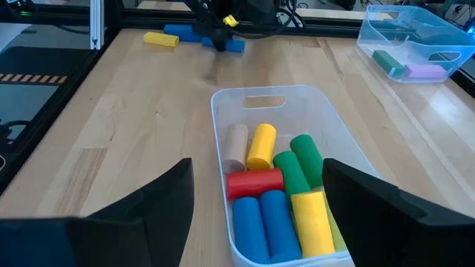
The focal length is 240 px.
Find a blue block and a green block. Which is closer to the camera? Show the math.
Blue block: at (284, 247), depth ≈ 21.3 cm
Green block: at (302, 144), depth ≈ 30.2 cm
Comparison: 21.3 < 30.2
Closer: blue block
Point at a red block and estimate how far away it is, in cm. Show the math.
Position in the image: (251, 182)
Edges: (253, 170), (256, 197)
Apparent size = √((256 − 253)² + (197 − 170)²) = 27 px
Real size ≈ 2.9 cm
Depth = focal length × real size ÷ apparent size = 240 × 2.9 ÷ 27 = 25.8 cm
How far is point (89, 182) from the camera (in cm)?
28.0
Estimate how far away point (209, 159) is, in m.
0.313
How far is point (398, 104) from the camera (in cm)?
42.1
